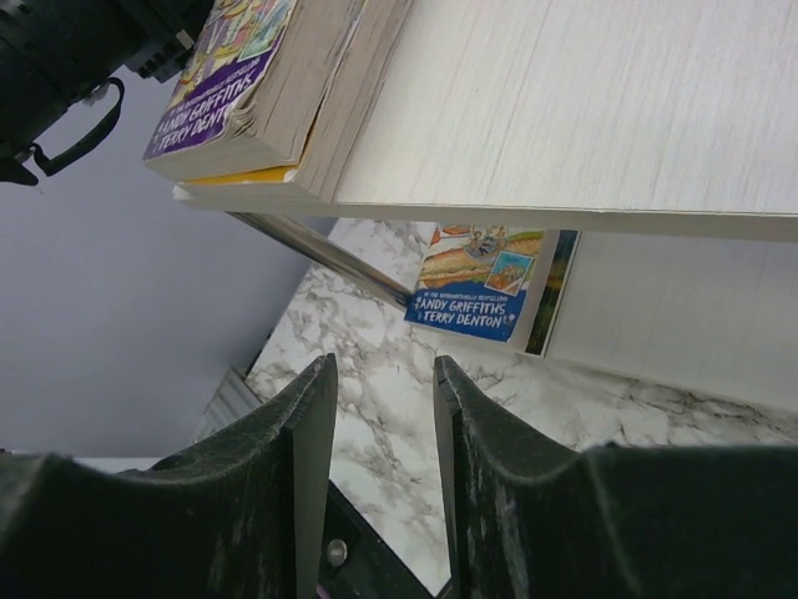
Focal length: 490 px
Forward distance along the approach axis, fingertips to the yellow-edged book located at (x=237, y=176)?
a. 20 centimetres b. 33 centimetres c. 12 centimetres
c

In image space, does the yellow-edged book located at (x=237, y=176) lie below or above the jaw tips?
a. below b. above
b

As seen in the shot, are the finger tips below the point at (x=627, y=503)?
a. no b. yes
a

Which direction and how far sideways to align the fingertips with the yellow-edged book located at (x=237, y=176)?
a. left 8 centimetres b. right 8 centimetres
a

